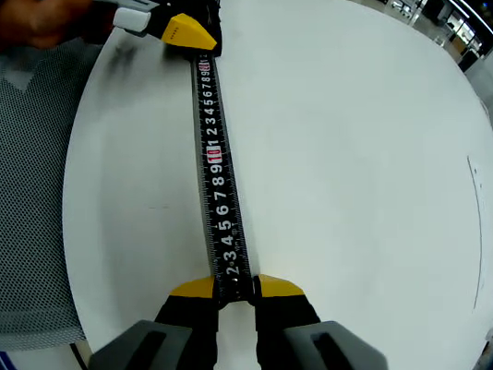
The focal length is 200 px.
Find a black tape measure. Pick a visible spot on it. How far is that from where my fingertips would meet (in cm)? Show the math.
Where the fingertips would meet: pixel (244, 273), depth ≈ 12.5 cm
Black tape measure: pixel (222, 224), depth ≈ 11.4 cm
Ahead = object depth - fingertip depth = 11.4 - 12.5 = -1.1 cm
Right of the fingertips ≈ -1.4 cm
Down from the fingertips ≈ -3.8 cm
Distance = sqrt(ahead^2 + right^2 + down^2) = sqrt((-1.1)^2 + (-1.4)^2 + (-3.8)^2) = 4.2 cm
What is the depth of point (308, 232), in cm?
13.5
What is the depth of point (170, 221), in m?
0.137
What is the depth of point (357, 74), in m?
0.177
